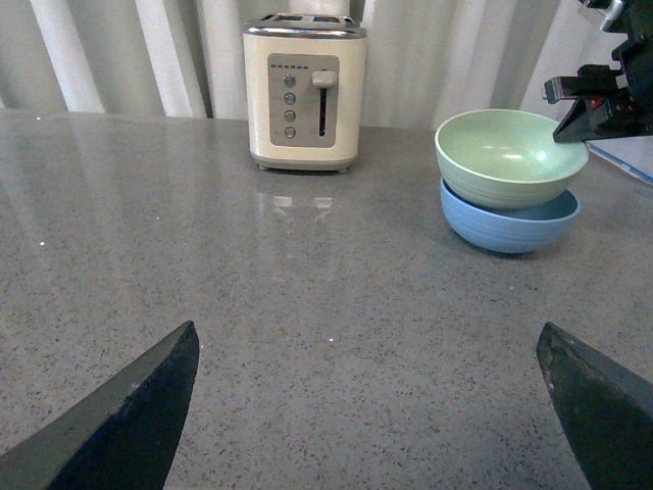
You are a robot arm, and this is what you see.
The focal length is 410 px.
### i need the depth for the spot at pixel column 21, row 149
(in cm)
62.1

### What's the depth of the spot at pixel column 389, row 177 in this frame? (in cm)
57.1

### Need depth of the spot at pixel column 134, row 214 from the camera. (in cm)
45.2

